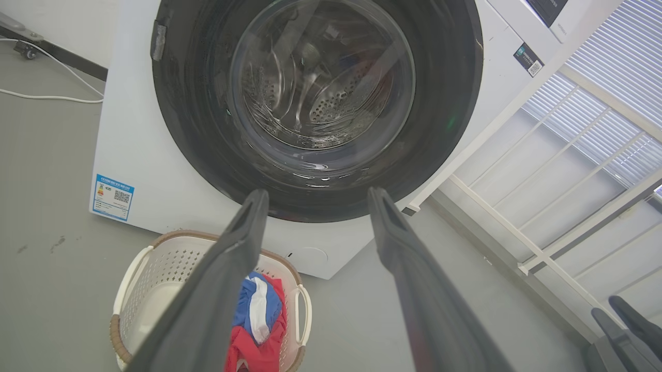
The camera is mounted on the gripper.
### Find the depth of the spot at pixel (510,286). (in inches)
about 61.5 in

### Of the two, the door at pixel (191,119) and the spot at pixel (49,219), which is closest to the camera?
the door at pixel (191,119)

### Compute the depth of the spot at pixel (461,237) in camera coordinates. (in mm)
about 1674 mm

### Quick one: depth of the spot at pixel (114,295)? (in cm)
about 46.4 cm

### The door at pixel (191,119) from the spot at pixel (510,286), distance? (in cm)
about 195.9 cm

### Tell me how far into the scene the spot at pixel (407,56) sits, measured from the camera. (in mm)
about 387 mm

